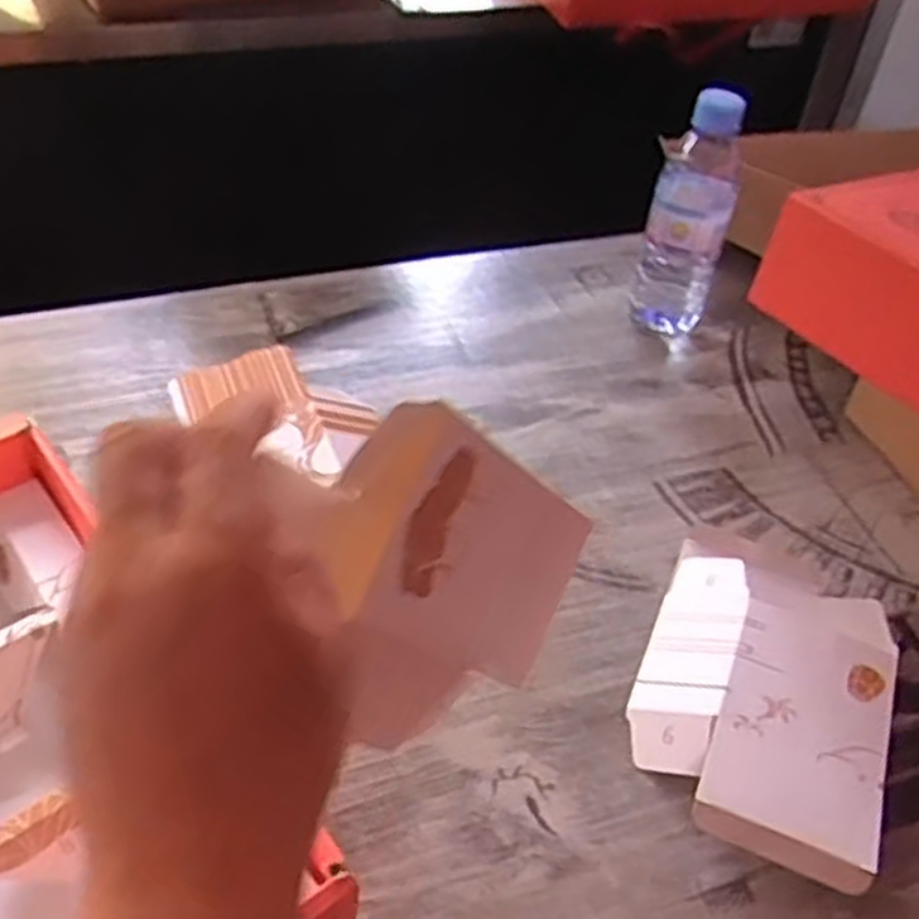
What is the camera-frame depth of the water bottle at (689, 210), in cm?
73.2
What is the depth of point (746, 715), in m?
0.513
